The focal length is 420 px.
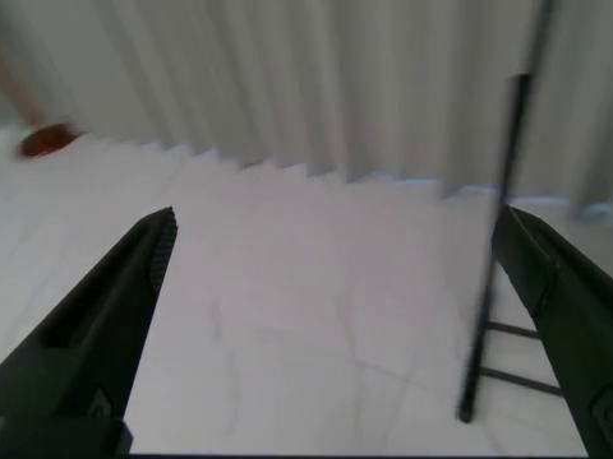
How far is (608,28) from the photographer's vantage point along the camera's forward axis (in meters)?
1.051

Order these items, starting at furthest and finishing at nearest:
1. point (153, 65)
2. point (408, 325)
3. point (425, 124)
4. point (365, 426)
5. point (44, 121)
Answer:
point (44, 121)
point (153, 65)
point (425, 124)
point (408, 325)
point (365, 426)

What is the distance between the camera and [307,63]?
58.78 inches

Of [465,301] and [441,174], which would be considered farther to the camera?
[441,174]

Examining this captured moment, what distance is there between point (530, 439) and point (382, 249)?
705 mm

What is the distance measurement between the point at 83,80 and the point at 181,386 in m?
1.736

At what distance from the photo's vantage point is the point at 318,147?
5.736 ft

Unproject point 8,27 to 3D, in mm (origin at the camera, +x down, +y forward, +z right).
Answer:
(-1026, 2053, -1508)

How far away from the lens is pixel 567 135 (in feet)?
4.223

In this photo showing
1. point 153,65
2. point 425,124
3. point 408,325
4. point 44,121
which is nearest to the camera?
point 408,325

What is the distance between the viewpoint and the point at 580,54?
1.120 m

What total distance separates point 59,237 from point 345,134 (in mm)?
1340

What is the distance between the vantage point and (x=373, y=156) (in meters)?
1.727

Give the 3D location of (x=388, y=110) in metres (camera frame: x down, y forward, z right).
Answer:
(-0.431, 1.507, 0.299)

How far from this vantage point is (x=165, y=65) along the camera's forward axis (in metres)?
1.784

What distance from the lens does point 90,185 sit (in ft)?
6.987

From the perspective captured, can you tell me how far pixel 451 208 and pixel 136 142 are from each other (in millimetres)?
1737

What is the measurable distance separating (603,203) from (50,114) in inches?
111.83

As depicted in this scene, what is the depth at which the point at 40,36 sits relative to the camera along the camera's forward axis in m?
2.009

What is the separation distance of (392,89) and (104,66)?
1410 millimetres

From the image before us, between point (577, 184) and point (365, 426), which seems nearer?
point (365, 426)

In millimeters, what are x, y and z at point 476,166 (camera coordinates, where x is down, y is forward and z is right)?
(-230, 1519, 623)

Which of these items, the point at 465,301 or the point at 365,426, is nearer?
the point at 365,426
